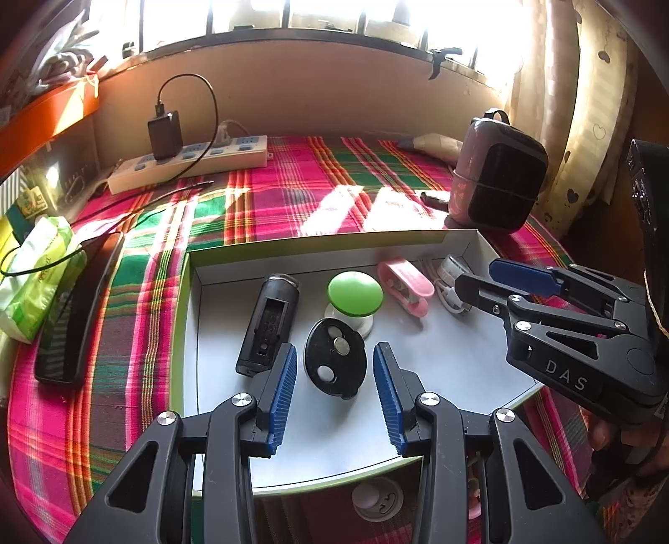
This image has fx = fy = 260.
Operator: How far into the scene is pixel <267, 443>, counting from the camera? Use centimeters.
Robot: 6.5 centimeters
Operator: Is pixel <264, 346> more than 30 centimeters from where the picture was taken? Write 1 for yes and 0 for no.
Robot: 0
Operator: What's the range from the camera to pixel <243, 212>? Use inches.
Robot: 9.5 inches
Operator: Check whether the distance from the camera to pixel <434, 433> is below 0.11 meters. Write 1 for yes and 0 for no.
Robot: 1
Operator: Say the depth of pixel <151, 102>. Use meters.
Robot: 0.291 meters
